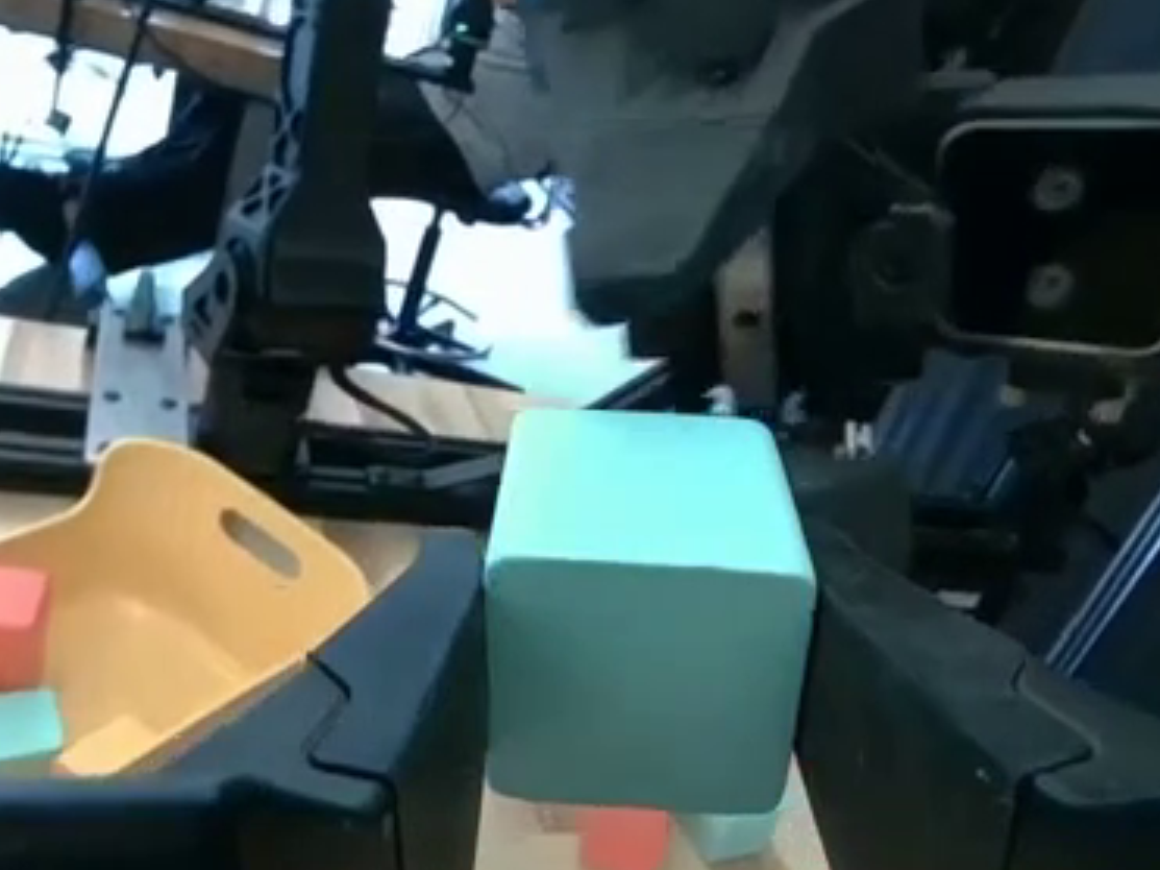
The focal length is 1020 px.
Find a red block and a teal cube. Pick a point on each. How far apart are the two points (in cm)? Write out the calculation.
Red block: pixel (1, 599), depth ≈ 35.9 cm
Teal cube: pixel (645, 558), depth ≈ 9.0 cm
Difference across the image ≈ 20.7 cm
Depth difference = 35.9 - 9.0 = 26.9 cm
Straight-line distance = √(difference across the image² + depth difference²) = √(20.7² + 26.9²) = 33.9 cm
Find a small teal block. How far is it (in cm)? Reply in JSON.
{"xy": [14, 730], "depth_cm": 34.2}
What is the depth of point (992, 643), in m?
0.077
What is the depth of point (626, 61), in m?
0.155
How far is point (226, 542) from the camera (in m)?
0.430
